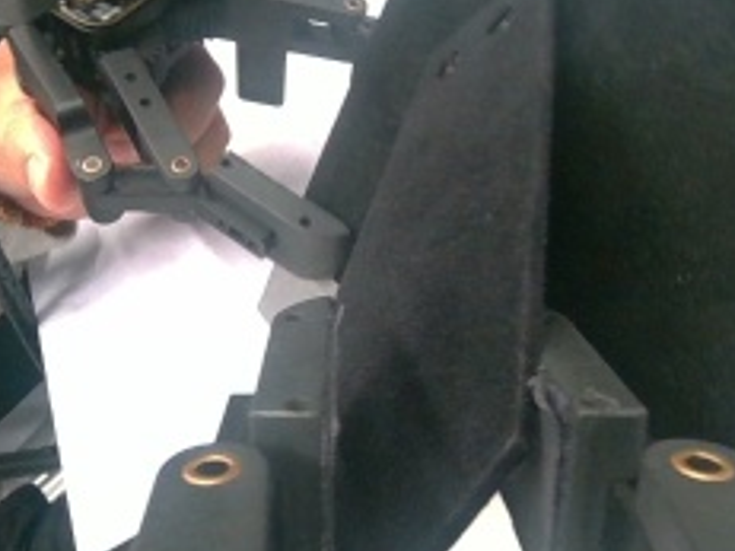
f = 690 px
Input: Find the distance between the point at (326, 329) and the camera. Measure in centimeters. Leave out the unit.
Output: 8.7
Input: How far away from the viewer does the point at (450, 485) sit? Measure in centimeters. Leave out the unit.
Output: 7.3
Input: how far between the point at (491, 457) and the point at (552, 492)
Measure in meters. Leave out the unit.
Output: 0.007
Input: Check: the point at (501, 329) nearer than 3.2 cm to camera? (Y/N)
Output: N
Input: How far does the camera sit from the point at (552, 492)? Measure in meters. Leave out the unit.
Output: 0.066
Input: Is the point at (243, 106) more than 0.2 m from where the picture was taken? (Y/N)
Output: Y
